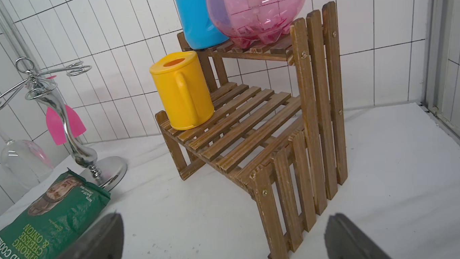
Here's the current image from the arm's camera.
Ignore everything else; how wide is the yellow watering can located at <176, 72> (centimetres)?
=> Roughly 8.7 cm.
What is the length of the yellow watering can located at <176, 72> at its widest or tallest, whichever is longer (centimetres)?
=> Roughly 13.9 cm.
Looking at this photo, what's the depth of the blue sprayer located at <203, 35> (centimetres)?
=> Roughly 40.6 cm.
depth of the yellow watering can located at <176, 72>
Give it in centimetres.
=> Roughly 38.8 cm.
